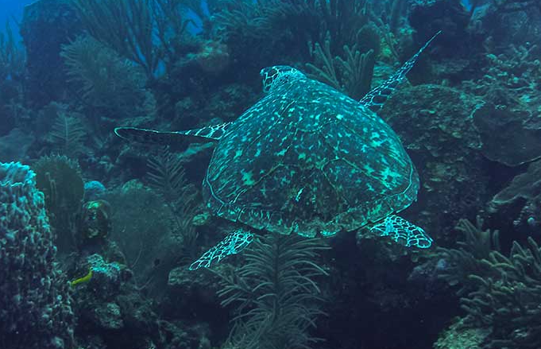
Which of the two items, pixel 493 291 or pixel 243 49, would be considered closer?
pixel 493 291

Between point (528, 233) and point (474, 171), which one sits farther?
point (474, 171)

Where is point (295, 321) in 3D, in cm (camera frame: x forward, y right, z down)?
(361, 20, 122)

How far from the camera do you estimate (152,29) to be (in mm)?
9478

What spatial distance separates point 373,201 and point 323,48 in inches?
182

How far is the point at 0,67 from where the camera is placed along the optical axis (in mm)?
11104

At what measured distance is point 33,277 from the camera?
265 centimetres

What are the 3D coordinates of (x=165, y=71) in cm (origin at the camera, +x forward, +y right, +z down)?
(869, -213, -208)

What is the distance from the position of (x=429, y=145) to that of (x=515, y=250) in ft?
5.01

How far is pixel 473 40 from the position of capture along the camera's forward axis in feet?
21.8

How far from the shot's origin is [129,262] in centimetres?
510

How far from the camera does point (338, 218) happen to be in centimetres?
300

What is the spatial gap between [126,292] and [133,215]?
201cm

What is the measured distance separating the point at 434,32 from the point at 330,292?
430 cm

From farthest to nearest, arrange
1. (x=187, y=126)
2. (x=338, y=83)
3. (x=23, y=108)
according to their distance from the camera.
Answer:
(x=23, y=108) → (x=187, y=126) → (x=338, y=83)

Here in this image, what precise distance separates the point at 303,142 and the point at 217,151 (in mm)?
1059

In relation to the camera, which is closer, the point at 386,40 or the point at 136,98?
the point at 386,40

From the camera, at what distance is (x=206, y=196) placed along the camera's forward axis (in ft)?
11.9

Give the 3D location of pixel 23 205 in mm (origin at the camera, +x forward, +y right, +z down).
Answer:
(2773, -1624, 203)

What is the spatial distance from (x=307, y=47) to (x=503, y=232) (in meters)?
4.93

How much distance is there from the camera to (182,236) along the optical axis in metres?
5.25

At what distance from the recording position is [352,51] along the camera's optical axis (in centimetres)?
569

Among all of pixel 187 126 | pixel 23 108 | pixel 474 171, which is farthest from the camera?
pixel 23 108
